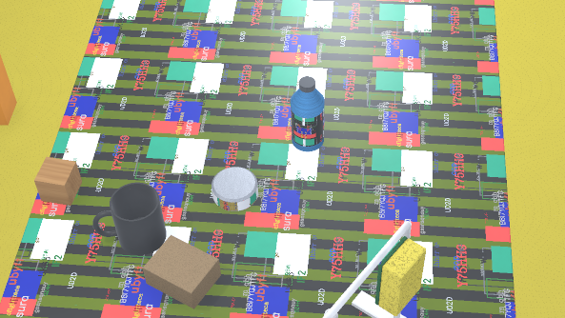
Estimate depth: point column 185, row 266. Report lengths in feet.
approx. 5.3 ft
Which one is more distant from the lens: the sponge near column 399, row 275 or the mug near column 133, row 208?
the mug
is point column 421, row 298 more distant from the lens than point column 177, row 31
no
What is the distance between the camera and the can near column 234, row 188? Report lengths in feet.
approx. 5.7 ft
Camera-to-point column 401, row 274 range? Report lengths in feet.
approx. 4.4 ft
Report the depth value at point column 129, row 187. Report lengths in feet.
approx. 5.5 ft
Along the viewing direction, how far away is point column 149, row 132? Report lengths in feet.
approx. 6.2 ft
